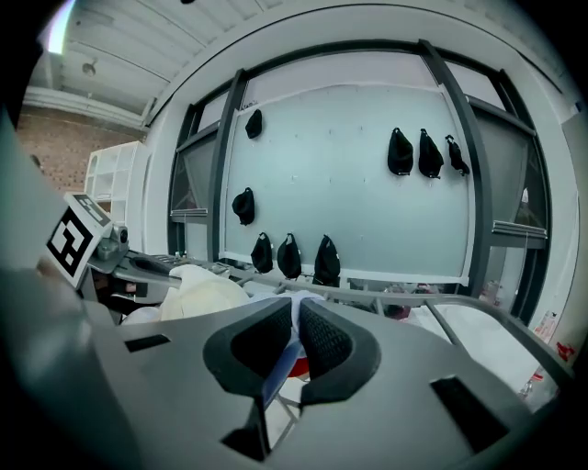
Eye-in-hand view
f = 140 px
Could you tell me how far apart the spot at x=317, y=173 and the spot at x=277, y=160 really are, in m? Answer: 0.294 m
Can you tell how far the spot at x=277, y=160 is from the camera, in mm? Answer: 845 mm
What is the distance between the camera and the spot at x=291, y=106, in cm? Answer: 79.2 cm
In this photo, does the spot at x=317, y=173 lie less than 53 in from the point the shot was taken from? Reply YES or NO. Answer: YES
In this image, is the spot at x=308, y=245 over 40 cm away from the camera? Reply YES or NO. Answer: YES
